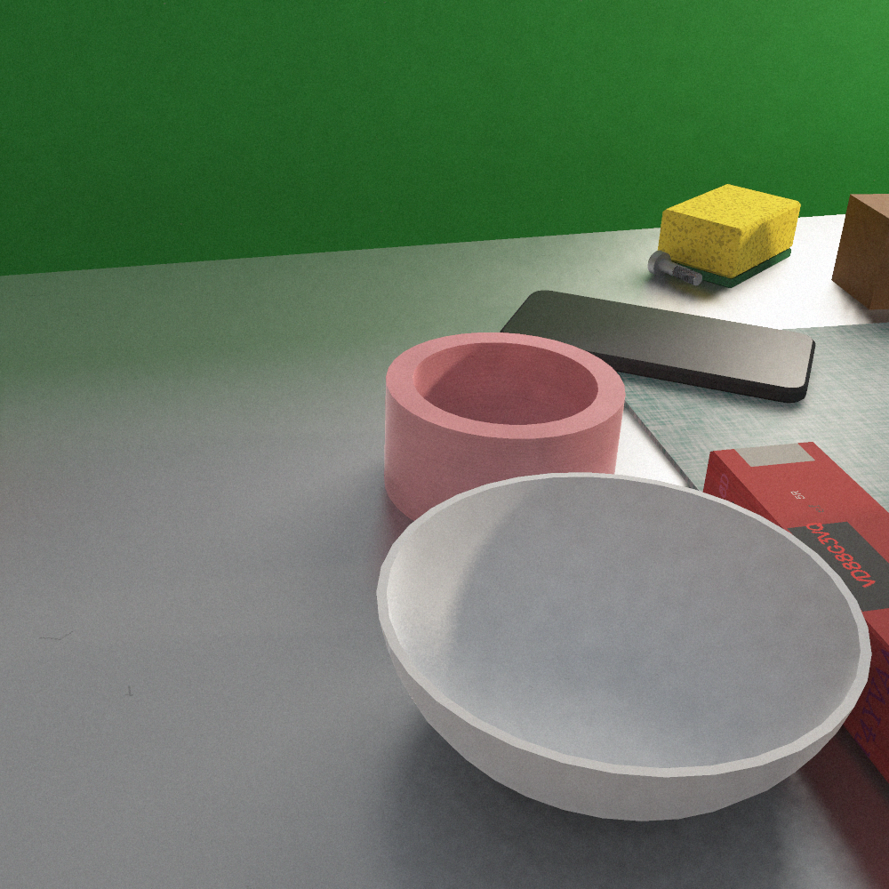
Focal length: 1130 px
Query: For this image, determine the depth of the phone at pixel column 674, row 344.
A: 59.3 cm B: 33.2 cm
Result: A
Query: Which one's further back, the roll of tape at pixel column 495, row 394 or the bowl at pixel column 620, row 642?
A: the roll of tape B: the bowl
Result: A
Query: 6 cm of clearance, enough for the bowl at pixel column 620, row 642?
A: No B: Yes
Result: A
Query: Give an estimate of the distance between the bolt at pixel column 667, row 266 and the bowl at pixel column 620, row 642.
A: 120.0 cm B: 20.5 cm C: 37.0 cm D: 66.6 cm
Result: C
